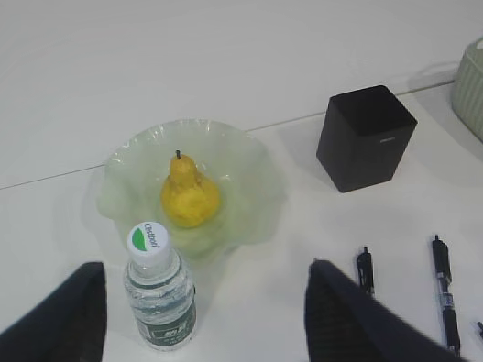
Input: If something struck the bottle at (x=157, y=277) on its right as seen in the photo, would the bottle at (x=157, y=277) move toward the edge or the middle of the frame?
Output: the edge
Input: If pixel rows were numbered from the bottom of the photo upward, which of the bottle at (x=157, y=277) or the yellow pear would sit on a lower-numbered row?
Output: the bottle
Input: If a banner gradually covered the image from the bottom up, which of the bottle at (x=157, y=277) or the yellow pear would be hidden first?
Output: the bottle
